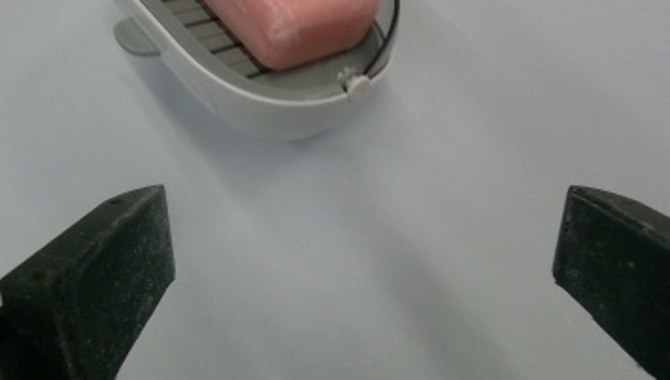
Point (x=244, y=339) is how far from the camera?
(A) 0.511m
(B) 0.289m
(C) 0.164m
(C) 0.164m

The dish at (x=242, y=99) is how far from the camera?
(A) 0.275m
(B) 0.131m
(B) 0.131m

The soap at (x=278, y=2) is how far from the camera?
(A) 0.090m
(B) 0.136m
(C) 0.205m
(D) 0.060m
(B) 0.136m

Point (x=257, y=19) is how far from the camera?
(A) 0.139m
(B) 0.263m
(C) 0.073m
(A) 0.139m

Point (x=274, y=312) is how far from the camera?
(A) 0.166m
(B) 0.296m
(A) 0.166m

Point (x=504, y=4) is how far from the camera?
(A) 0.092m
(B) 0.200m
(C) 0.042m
(B) 0.200m

